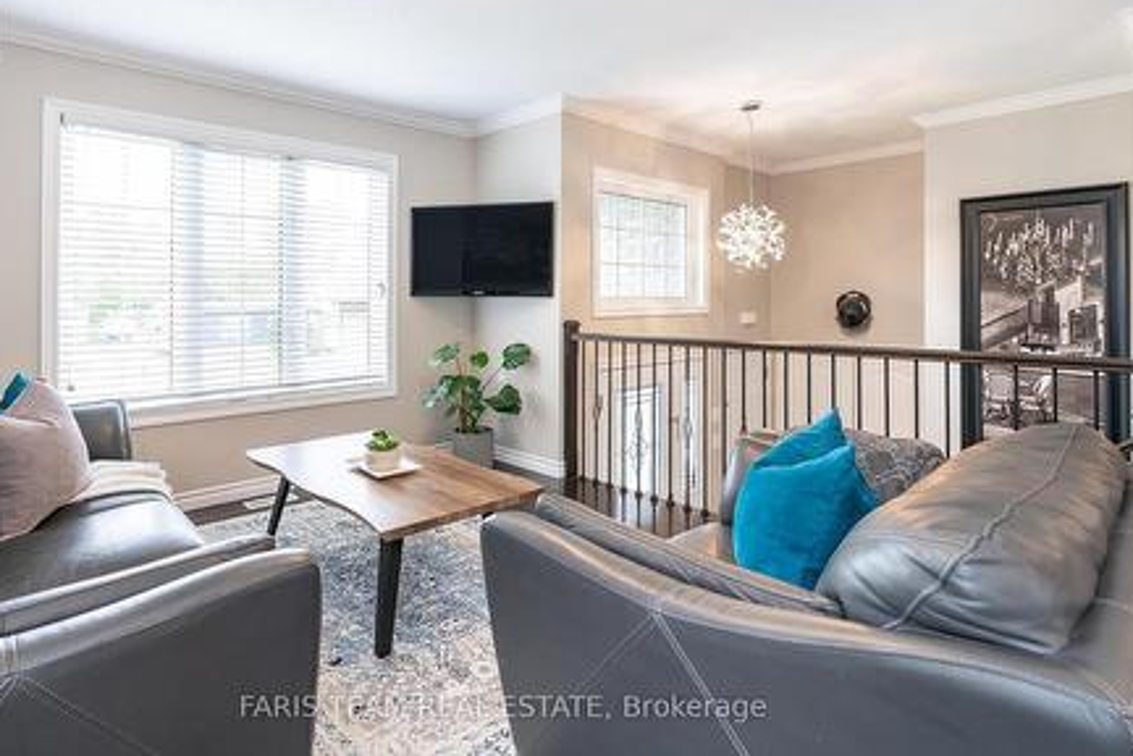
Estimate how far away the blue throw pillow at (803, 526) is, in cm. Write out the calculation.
Edges: (809, 459), (808, 590)
Actual span ≈ 26.1 cm
Span in the image = √((809 − 808)² + (590 − 459)²) = 131 px
Focal length ≈ 620 px
Distance from the camera = focal length × actual span / span in the image = 620 × 26.1 / 131 = 123.5 cm
